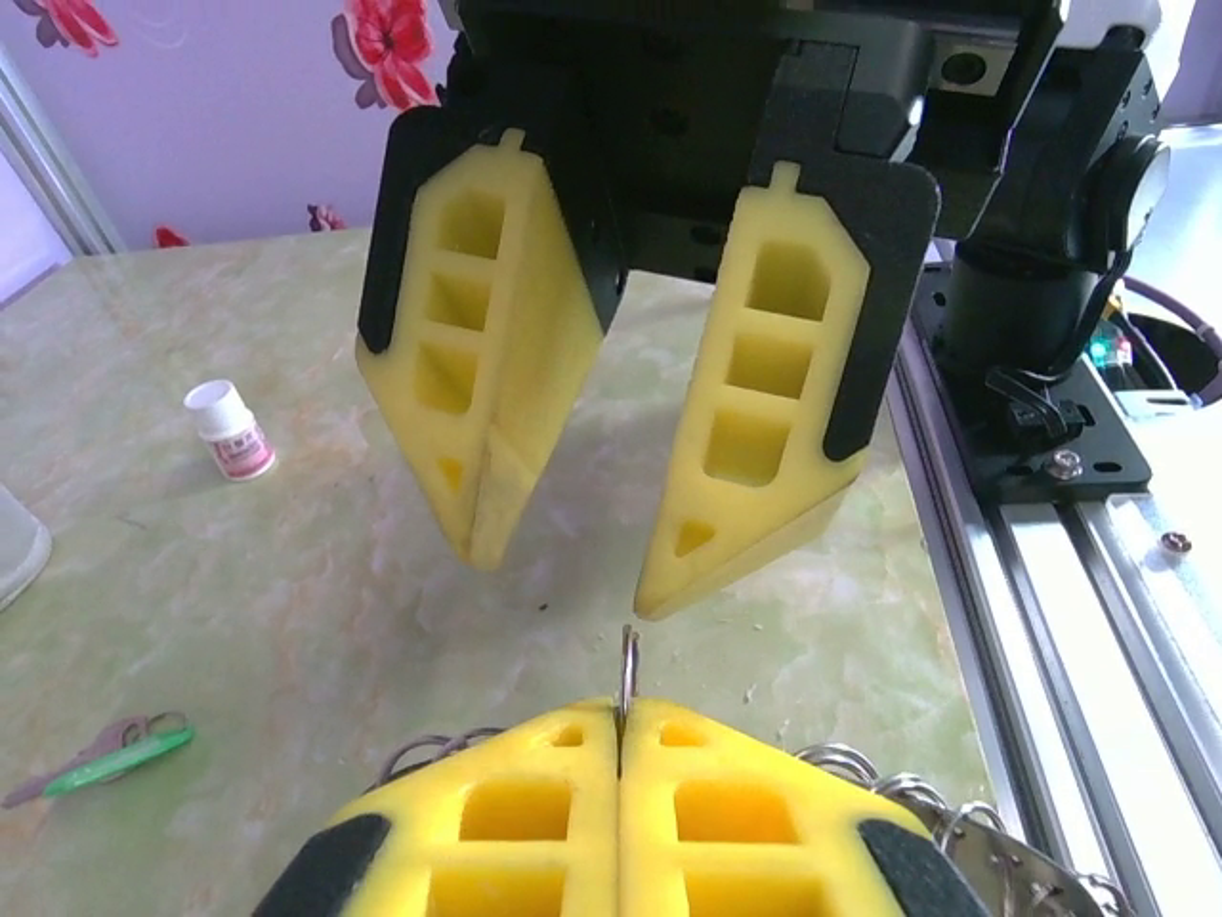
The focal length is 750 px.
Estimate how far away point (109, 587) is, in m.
0.364
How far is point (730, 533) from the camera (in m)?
0.105
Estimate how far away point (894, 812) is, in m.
0.065
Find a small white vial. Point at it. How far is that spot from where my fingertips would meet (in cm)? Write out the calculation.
Where the fingertips would meet: at (619, 692), depth ≈ 9.5 cm
Small white vial: at (226, 425), depth ≈ 39.2 cm
Ahead = object depth - fingertip depth = 39.2 - 9.5 = 29.7 cm
Right of the fingertips ≈ -20.3 cm
Down from the fingertips ≈ -4.7 cm
Straight-line distance = √(ahead² + right² + down²) = √(29.7² + (-20.3)² + (-4.7)²) = 36.3 cm
